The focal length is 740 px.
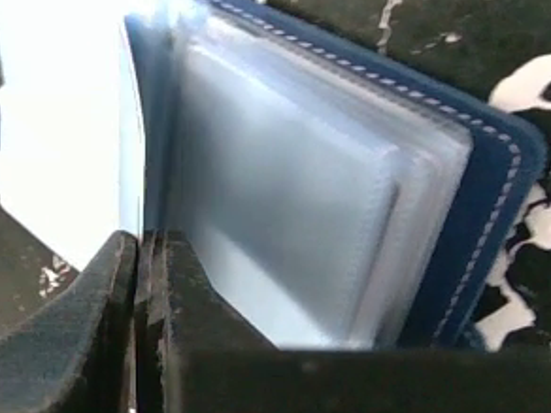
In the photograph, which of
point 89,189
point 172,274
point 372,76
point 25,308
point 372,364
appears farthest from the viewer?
point 25,308

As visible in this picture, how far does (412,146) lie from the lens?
125 millimetres

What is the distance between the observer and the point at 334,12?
14.0cm

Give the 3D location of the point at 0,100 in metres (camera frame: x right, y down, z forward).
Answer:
(-0.082, -0.032, 0.213)

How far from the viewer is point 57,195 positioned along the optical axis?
0.675 feet

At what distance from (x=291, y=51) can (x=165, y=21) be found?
29 millimetres

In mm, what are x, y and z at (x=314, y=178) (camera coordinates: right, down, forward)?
(7, -5, 135)

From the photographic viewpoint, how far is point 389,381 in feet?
0.123

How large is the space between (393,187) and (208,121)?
0.043m

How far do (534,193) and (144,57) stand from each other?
79 mm

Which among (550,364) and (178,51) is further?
(178,51)

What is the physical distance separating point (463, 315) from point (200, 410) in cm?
11.6

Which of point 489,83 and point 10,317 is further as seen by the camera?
point 10,317

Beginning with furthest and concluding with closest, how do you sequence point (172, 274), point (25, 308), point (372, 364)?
point (25, 308), point (172, 274), point (372, 364)

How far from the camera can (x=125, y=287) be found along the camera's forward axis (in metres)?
0.115

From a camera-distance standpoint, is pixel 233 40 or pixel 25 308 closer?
pixel 233 40

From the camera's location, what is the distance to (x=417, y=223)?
0.432 ft

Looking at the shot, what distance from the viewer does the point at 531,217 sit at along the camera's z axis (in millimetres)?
134

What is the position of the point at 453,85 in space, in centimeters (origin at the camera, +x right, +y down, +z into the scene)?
(3.0, -2.1, 13.2)

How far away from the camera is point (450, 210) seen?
0.138m

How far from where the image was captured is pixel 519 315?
0.143 m

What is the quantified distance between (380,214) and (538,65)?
3.4 cm

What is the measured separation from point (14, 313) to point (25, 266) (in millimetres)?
34
